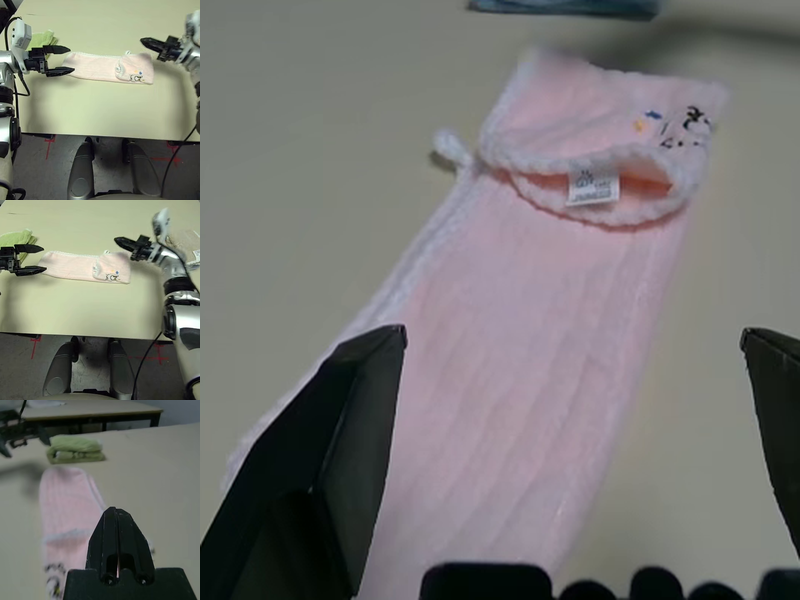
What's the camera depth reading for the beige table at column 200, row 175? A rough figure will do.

Approximately 0.37 metres

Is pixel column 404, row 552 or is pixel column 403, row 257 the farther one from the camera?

Pixel column 403, row 257

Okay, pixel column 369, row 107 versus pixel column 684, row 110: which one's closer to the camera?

Pixel column 684, row 110

